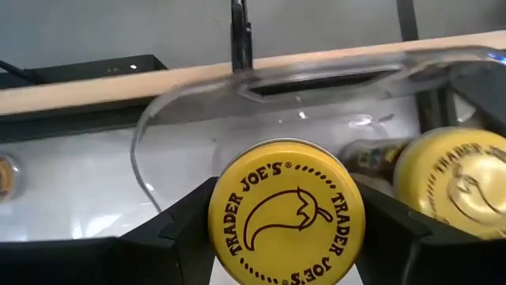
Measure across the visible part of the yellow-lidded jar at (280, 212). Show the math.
Real span: about 4.7 cm
Opposite edges: (209, 212), (364, 212)
Span in the image = 364 - 209 = 155 px
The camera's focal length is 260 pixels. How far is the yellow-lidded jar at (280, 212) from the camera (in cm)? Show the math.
Depth = focal length * real span / span in the image = 260 * 4.7 / 155 = 7.9 cm
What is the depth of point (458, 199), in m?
0.094
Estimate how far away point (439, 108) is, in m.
0.205
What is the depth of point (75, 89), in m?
0.217
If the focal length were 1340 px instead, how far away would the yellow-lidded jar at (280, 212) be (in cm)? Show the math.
Depth = focal length * real span / span in the image = 1340 * 4.7 / 155 = 40.6 cm
